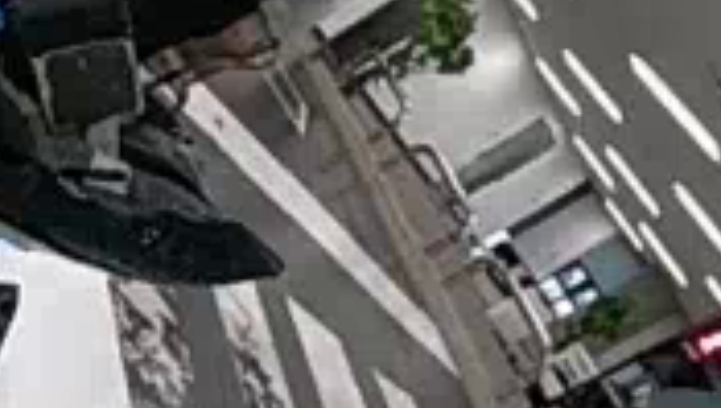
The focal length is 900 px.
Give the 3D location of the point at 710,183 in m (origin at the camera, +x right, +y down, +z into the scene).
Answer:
(2.726, -0.179, 7.148)

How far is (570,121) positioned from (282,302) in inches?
220.12

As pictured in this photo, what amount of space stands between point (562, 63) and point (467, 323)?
8.752 feet

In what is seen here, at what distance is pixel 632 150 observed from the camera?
26.634 feet

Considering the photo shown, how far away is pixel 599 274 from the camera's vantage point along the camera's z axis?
871.8 centimetres

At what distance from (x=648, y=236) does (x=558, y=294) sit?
1.093 metres

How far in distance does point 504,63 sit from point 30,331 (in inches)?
330.64

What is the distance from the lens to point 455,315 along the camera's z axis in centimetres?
725.0

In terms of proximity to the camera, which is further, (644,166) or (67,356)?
(644,166)

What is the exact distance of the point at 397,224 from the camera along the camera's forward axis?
704.6 centimetres

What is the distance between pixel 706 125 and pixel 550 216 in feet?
8.029

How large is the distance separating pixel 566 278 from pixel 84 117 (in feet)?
27.946

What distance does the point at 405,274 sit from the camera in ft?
22.621

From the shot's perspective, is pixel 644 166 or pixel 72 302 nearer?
pixel 72 302

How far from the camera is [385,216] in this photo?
6931 millimetres

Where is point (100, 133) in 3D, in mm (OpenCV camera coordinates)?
(-95, -26, 322)

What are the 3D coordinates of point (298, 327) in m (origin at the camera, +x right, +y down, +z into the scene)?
(-0.280, 0.537, 4.068)

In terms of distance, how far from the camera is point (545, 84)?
8.830 metres

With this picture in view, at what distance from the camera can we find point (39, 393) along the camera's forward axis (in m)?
0.595

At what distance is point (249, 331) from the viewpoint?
11.352 ft
